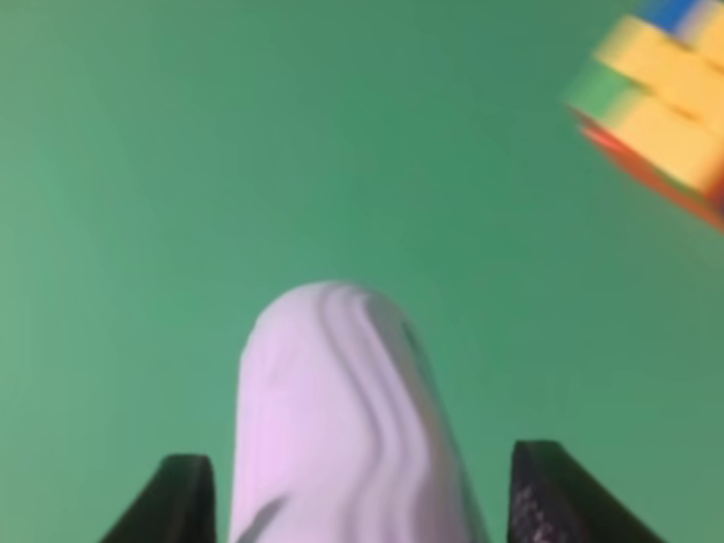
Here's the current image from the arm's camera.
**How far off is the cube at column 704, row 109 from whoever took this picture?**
29.6 cm

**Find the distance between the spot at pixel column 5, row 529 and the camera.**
50.8 cm

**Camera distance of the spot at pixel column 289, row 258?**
45.8 cm

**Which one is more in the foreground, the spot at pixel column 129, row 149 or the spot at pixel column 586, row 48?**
the spot at pixel column 586, row 48

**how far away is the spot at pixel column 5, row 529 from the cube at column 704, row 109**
41.4 cm

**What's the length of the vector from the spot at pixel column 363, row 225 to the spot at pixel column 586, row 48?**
12.5 cm

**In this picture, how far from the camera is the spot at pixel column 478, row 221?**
40.5 cm

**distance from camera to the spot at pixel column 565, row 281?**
37.2 cm

